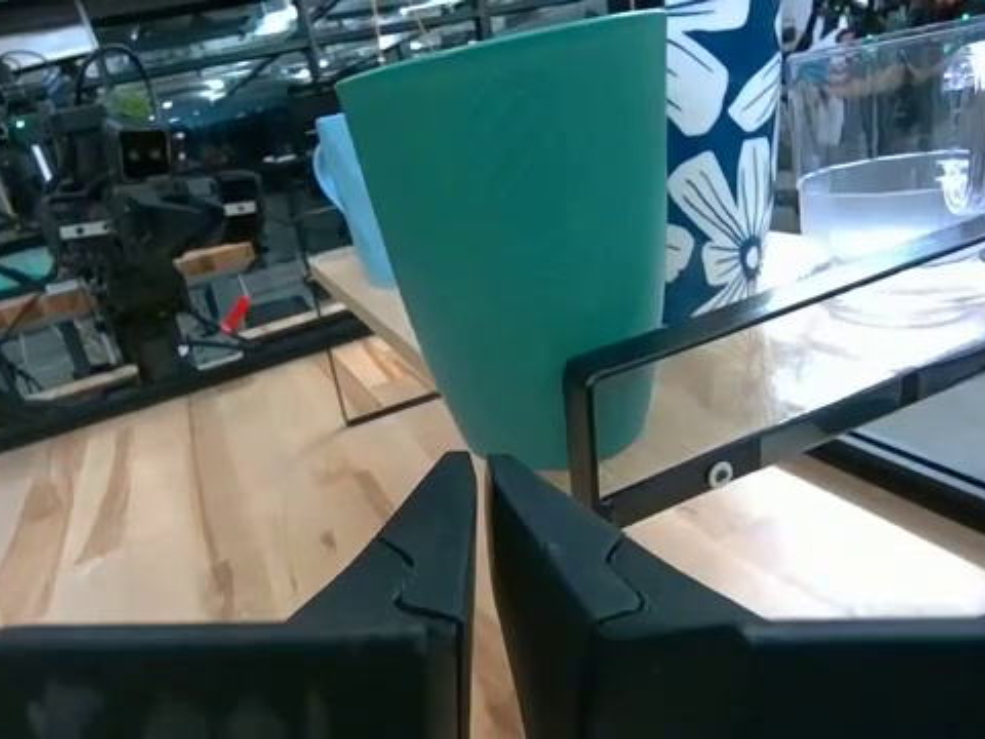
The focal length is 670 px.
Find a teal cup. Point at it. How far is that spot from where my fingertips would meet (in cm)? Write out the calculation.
Where the fingertips would meet: at (496, 483), depth ≈ 10.9 cm
Teal cup: at (509, 126), depth ≈ 13.3 cm
Ahead = object depth - fingertip depth = 13.3 - 10.9 = 2.4 cm
Right of the fingertips ≈ 0.5 cm
Down from the fingertips ≈ -6.7 cm
Distance = √(ahead² + right² + down²) = √(2.4² + 0.5² + (-6.7)²) = 7.1 cm
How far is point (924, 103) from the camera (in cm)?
19.1
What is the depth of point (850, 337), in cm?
21.1
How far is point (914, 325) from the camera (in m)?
0.21
